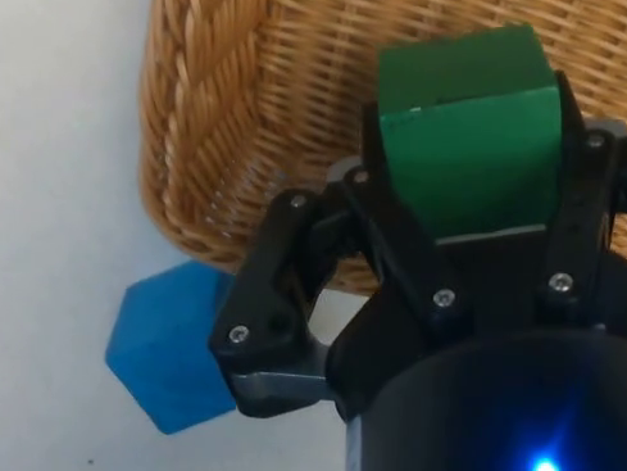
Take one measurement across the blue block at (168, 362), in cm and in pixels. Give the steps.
Physical size ≈ 7.0 cm
Opposite edges: (167, 271), (170, 433)
Size in pixels = √((170 − 167)² + (433 − 271)²) = 162 px
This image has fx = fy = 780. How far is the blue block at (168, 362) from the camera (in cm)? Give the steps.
Depth = focal length × physical size ÷ size in pixels = 780 × 7.0 ÷ 162 = 33.7 cm
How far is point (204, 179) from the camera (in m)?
0.281
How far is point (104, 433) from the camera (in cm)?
40.1
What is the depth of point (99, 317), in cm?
36.4
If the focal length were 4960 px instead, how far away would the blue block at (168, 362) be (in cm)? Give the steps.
Depth = focal length × physical size ÷ size in pixels = 4960 × 7.0 ÷ 162 = 214.3 cm
